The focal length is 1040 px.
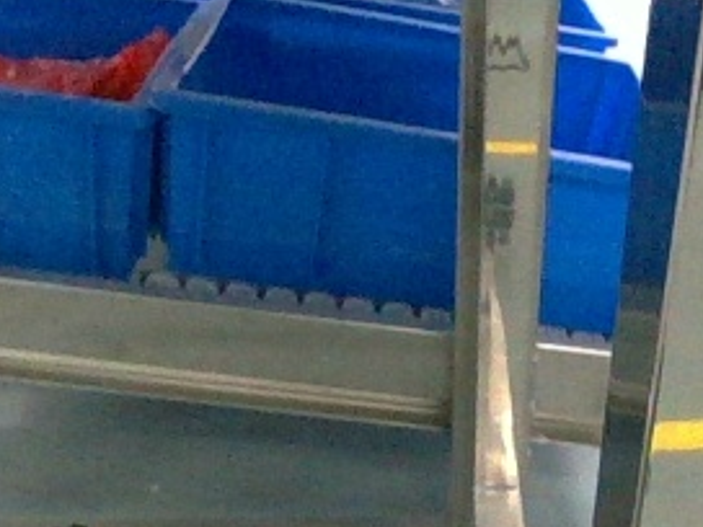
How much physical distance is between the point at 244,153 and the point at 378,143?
0.372 feet

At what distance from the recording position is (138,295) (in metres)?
0.890

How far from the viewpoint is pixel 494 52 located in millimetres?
670

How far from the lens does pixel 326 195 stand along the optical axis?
0.901m

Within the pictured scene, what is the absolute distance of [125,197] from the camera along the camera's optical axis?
0.898m

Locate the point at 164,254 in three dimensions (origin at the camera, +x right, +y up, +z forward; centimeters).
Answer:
(-17.0, 0.7, 95.4)

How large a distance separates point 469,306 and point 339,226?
0.174m

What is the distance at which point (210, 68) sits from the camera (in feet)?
3.355

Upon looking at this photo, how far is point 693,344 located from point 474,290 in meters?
0.598

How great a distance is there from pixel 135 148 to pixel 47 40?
35.3 cm

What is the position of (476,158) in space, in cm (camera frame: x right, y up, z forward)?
(9.1, 7.6, 75.7)

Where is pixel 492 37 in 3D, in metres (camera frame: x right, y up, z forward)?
(0.090, 0.144, 0.665)

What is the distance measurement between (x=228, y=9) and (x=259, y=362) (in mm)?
412

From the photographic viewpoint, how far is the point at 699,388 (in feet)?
0.638

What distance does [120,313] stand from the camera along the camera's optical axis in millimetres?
901

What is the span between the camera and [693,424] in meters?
0.198

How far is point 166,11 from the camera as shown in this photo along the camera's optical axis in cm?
113.3
